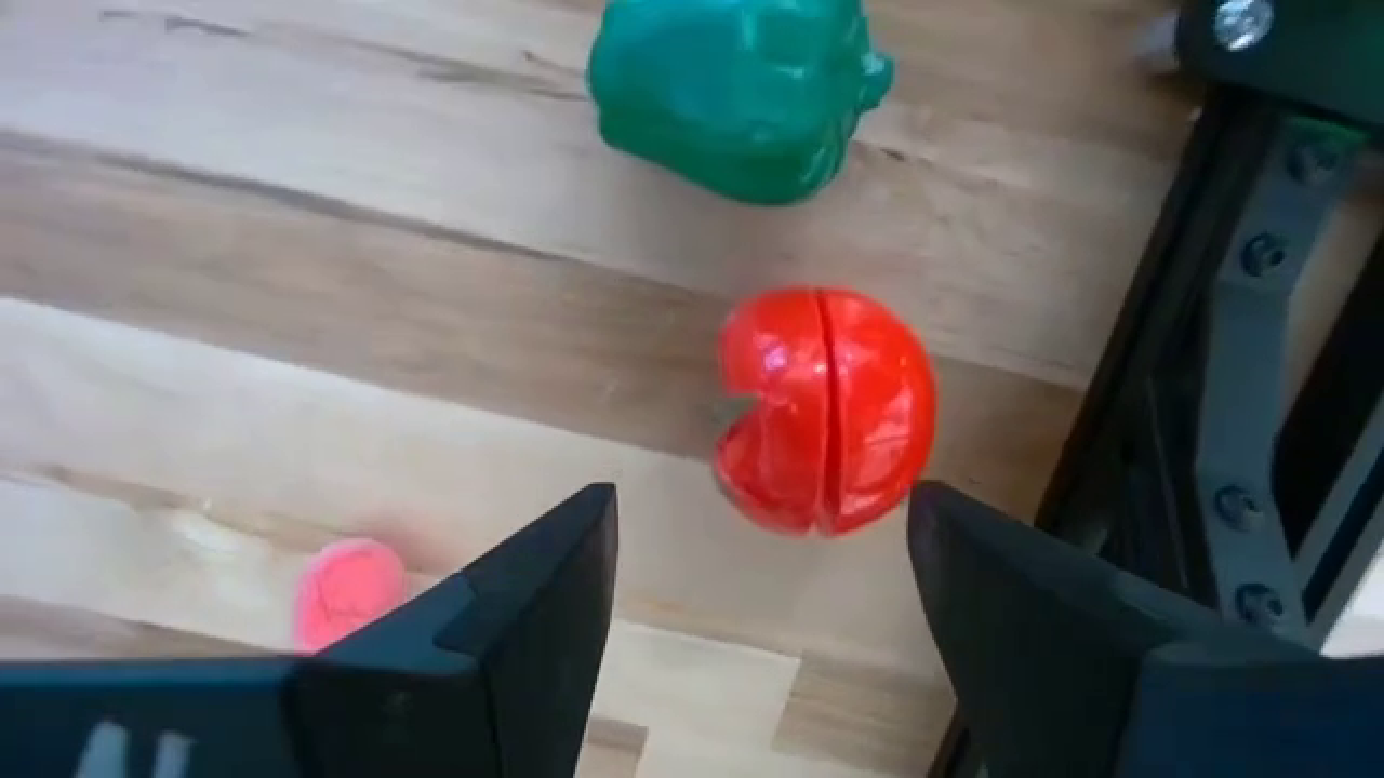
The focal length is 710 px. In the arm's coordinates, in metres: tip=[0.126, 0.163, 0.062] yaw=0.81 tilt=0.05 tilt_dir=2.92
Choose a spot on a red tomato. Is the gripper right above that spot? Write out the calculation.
Red tomato: pixel (824, 450)
Going straight down, the gripper lands at: (766, 446)
Offset right in the picture ~ 0.011 m
Offset up in the picture ~ 0.000 m
Picture right, in the arm's axes = (cos(yaw), sin(yaw)) = (cos(0.81), sin(0.81)) = (0.689, 0.724)
Picture up, in the arm's axes = (-sin(yaw), cos(yaw)) = (-0.724, 0.689)
Move = offset right * picture right + offset up * picture up = 0.011 * (0.689, 0.724) + 0.000 * (-0.724, 0.689) = (0.008, 0.008) m
New position = tip + move = (0.126, 0.163) + (0.008, 0.008) = (0.134, 0.171) m
Length of the move = sqrt(0.008**2 + 0.008**2) = 0.011 m
Lined up (within 0.02 m)? 0.011 < 0.02, so yes
